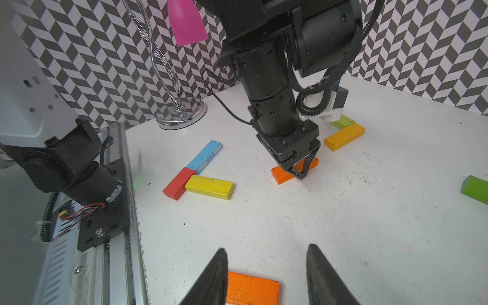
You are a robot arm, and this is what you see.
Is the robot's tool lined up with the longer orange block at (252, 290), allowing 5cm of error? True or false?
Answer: false
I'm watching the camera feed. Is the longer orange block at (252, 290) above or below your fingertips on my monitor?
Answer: below
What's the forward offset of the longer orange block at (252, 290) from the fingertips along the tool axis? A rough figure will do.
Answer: approx. 5cm
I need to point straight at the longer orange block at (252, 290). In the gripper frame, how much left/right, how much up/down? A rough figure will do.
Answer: 1cm to the left, 13cm down
